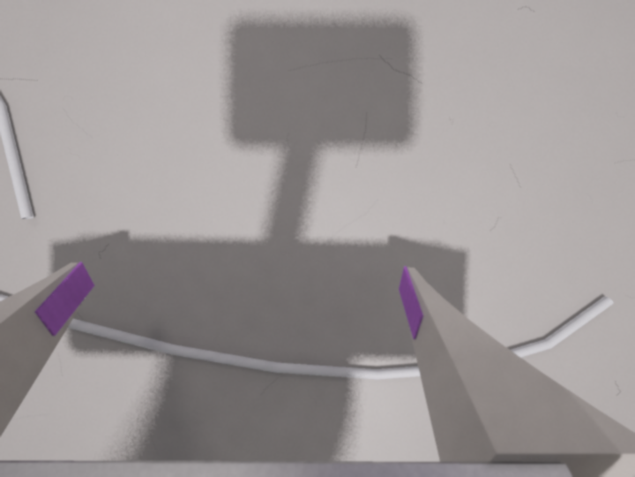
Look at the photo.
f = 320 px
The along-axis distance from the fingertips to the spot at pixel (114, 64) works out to 0.06 meters.
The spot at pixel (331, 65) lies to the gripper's right.
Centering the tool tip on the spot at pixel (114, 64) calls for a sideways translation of 0.05 meters left.
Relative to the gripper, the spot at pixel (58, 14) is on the left.
